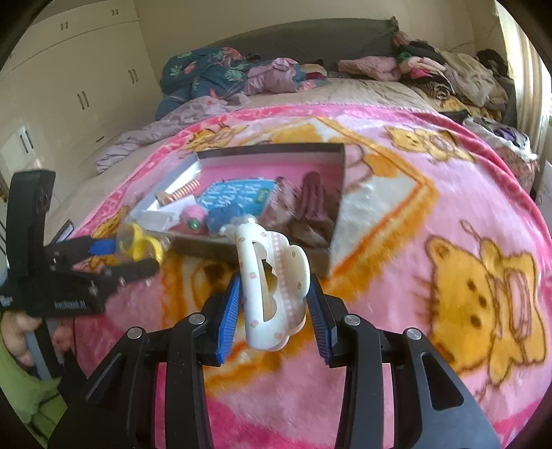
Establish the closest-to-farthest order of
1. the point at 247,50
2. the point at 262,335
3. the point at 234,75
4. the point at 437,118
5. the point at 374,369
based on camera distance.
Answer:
the point at 374,369
the point at 262,335
the point at 437,118
the point at 234,75
the point at 247,50

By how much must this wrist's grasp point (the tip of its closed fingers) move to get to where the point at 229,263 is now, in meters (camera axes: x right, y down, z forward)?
(-0.049, 0.002, 0.096)

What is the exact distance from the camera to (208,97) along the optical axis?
94.6 cm

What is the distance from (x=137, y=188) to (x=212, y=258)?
368mm

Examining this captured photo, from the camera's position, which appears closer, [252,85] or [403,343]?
[403,343]

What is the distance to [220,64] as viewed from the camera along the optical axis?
1063mm

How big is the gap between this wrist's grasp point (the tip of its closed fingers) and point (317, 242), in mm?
67

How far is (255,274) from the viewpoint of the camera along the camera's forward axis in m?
0.11

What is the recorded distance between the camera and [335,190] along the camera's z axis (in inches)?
9.73

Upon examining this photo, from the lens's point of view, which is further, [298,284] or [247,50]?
[247,50]

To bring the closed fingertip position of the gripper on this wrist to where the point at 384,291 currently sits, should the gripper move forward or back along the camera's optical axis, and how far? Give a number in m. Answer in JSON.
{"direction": "forward", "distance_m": 0.035}

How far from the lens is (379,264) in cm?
18.5

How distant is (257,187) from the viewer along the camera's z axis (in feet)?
1.04

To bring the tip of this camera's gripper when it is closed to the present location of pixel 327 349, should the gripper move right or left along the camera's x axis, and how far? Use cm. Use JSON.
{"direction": "right", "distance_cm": 1.8}

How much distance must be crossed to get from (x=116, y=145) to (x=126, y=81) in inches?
68.01

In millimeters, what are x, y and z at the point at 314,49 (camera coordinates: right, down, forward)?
(362, -1572, 1362)

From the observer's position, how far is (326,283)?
188mm

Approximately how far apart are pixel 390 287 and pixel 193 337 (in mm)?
167

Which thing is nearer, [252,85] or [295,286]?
[295,286]

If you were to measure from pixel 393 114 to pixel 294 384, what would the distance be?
0.70 m

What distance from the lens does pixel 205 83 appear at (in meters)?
1.05

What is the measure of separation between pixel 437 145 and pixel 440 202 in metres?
0.23

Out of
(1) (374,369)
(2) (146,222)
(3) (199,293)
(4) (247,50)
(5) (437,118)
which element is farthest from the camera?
(4) (247,50)

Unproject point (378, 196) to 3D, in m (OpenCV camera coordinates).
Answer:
(0.139, -0.041, 0.256)

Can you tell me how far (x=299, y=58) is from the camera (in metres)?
1.47

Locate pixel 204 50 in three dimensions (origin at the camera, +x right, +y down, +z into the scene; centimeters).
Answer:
(-50.3, -127.3, 107.8)

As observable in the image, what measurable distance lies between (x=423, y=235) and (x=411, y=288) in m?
0.07
